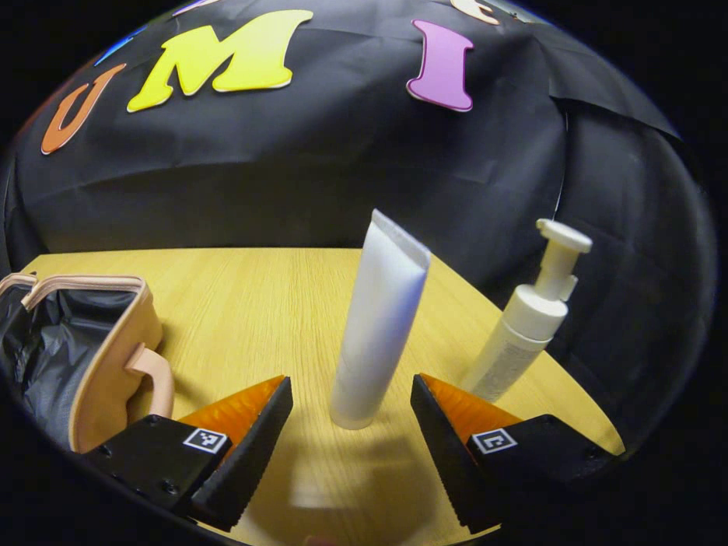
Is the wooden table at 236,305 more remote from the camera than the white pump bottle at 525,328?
yes
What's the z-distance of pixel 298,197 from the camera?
about 15.5 inches
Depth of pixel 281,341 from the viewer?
about 8.9 inches
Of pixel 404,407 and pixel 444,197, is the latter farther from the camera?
yes
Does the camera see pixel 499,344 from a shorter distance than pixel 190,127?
yes
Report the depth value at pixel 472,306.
about 13.2 inches
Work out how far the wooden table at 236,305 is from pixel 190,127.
about 13.8 inches
